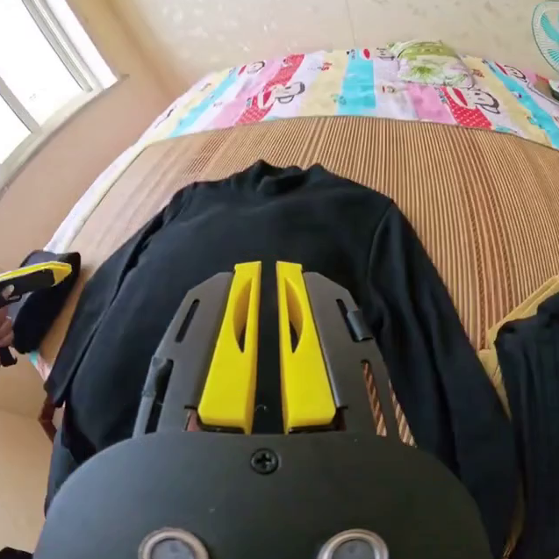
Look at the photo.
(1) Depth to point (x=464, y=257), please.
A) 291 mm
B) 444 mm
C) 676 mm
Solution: A
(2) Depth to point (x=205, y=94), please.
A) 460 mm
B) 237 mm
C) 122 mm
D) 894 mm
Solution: D
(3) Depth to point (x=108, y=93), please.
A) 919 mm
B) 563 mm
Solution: A
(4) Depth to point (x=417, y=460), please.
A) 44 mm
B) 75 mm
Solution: A
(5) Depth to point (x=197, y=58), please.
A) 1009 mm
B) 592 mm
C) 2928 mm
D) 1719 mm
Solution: A
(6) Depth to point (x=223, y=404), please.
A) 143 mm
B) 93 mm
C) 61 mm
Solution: C
